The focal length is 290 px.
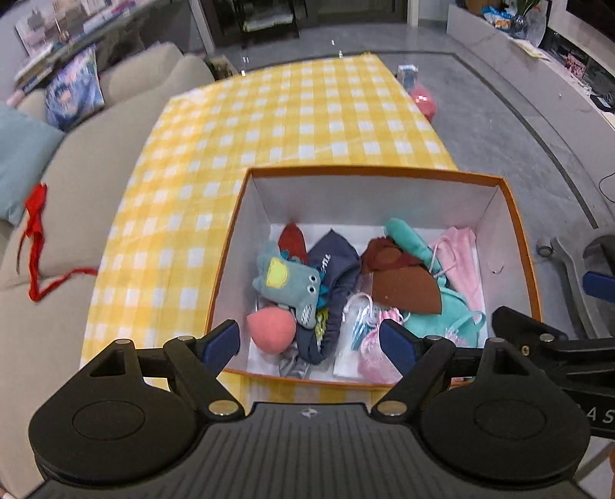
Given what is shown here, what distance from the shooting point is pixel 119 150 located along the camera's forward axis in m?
0.583

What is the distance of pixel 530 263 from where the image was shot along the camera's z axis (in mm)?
209

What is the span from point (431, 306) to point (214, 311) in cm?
20.6

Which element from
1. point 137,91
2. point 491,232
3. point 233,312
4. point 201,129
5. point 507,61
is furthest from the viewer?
point 507,61

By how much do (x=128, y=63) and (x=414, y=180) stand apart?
1.205 meters

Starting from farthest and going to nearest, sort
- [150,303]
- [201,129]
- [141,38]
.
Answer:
[141,38] > [201,129] > [150,303]

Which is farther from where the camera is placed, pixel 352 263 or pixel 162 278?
pixel 162 278

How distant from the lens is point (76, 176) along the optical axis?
1.853ft

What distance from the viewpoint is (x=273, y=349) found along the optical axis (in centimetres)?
27.8

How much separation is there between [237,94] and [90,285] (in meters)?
0.529

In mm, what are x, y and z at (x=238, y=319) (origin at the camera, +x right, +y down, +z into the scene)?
(-72, 64, 279)

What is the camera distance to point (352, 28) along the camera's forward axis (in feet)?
5.483

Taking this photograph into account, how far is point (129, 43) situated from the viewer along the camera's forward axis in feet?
4.381

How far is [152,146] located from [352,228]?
49.6 cm

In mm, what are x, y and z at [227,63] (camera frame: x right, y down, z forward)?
(-364, -855, 1030)

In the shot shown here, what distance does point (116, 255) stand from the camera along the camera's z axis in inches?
16.47

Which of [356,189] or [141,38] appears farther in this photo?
[141,38]

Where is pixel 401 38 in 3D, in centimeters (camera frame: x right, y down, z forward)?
(65.3, -154.1, 152.1)

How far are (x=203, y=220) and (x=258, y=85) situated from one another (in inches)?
16.06

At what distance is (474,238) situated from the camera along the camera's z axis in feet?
1.118

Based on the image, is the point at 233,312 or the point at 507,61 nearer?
the point at 233,312

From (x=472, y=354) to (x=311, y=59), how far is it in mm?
1834

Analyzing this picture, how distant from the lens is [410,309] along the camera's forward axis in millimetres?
272
